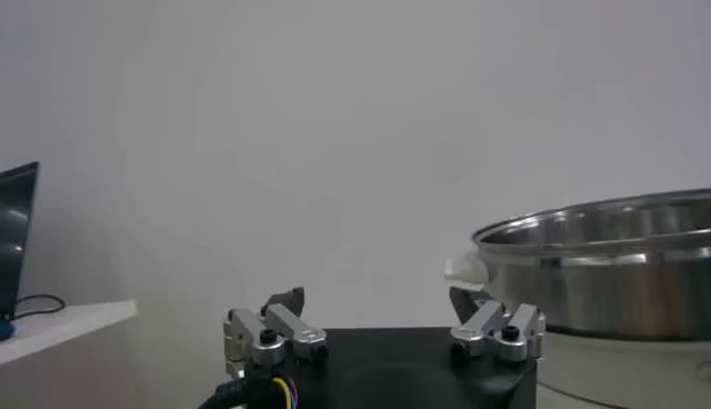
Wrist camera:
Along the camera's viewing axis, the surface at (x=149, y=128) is 69.1 cm out.
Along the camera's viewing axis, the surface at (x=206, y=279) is 70.3 cm out.
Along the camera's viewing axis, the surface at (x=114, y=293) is 70.2 cm out.
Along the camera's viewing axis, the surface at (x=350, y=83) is 68.5 cm out.
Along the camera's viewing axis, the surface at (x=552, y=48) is 67.7 cm out.
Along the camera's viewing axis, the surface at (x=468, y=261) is 38.3 cm out.
